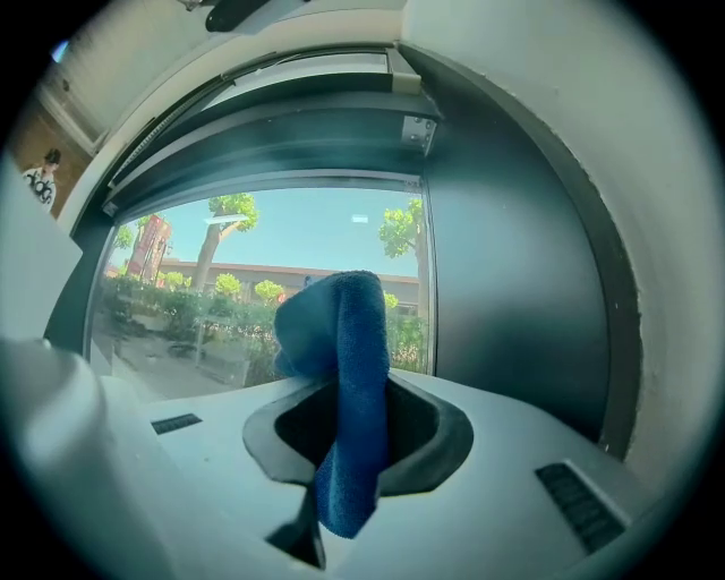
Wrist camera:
### What's the range from the camera to the point at <305, 382>? Report lengths in meters. Number only.
0.082

### depth from camera for the point at <264, 193>
Report lengths in meters. Number only.
0.218

### Is the point at <506, 265> located more distant from the camera compared to the point at <321, 342>? Yes or no?
No.

### I'd like to know which is nearer the camera: the point at <313, 395> or the point at <307, 181>.
point at <313, 395>

### Give an estimate of the distance between the point at <264, 193> and the point at <307, 181>. Report lengths in meters. Number only.
0.076

